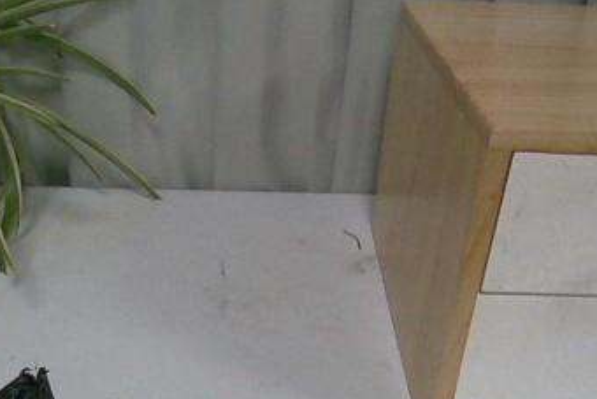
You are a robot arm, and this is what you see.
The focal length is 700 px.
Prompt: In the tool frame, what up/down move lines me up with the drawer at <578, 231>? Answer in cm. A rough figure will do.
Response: 10 cm down.

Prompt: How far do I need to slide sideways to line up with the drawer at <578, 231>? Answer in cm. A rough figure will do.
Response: 15 cm to the right.

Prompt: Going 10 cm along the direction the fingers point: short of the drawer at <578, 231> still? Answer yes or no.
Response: Yes.

